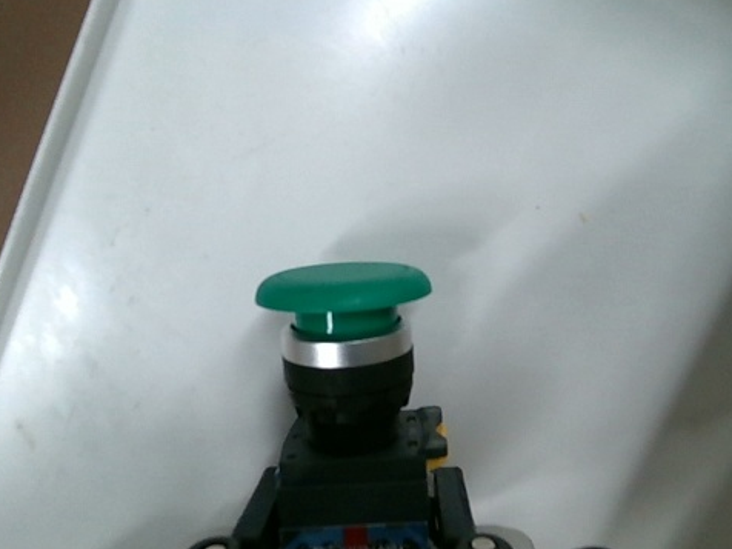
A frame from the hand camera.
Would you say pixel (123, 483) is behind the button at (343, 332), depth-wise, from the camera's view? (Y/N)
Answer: Y.
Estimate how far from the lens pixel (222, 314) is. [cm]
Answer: 16.6 cm.
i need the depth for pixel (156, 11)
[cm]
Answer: 15.4 cm.
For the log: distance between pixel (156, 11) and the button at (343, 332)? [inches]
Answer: 3.8 in.
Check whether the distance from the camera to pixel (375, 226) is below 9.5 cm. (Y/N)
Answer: N.
